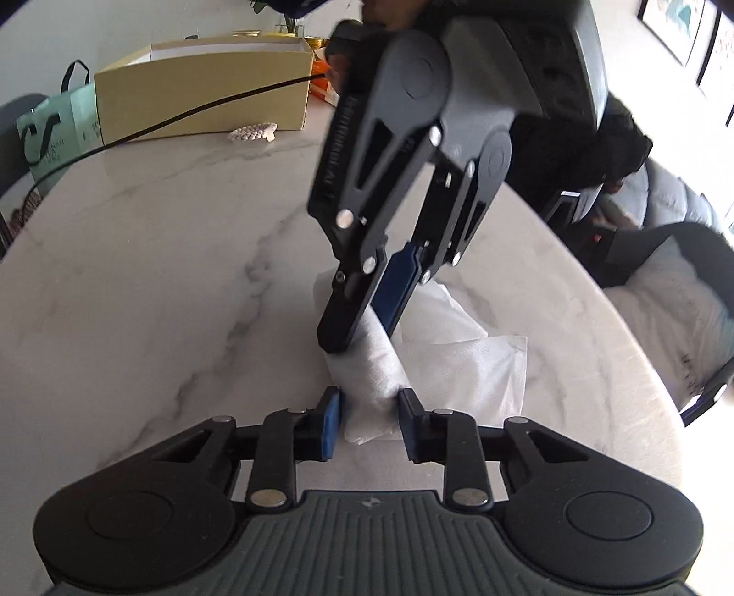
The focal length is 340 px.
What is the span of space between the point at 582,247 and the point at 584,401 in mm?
685

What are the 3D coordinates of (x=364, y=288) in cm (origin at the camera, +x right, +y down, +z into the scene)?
(-0.2, -1.1, 13.5)

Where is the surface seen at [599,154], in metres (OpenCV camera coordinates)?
(0.669, -0.474, 0.748)

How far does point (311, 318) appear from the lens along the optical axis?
220 millimetres

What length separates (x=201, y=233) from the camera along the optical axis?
25.4 centimetres

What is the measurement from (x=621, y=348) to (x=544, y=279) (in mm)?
104

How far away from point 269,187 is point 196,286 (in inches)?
5.84

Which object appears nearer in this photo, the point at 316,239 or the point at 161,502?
the point at 161,502

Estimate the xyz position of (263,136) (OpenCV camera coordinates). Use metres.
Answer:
(-0.134, -0.228, 0.375)

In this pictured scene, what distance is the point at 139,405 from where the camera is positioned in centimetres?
15.5

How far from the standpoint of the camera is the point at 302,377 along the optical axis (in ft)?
0.628

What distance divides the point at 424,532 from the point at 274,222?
27.4cm

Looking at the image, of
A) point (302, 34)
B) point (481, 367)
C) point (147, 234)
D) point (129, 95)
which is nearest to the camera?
point (481, 367)

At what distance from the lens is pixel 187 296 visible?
0.210 metres

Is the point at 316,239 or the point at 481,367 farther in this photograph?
the point at 316,239

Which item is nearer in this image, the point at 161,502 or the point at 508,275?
the point at 161,502

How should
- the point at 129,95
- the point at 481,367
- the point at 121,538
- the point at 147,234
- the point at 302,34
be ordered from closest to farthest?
1. the point at 121,538
2. the point at 481,367
3. the point at 147,234
4. the point at 129,95
5. the point at 302,34

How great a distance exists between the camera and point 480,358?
0.215 metres

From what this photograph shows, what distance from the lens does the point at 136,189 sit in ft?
0.925

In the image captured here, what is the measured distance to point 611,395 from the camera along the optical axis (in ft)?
0.729

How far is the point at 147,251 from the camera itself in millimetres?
229

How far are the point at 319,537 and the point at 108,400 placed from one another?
0.580ft

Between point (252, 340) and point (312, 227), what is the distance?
12.6 centimetres
